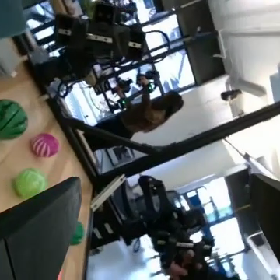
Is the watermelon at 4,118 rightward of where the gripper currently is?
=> No.
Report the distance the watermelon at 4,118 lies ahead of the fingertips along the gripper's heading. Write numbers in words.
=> Twenty-six centimetres.
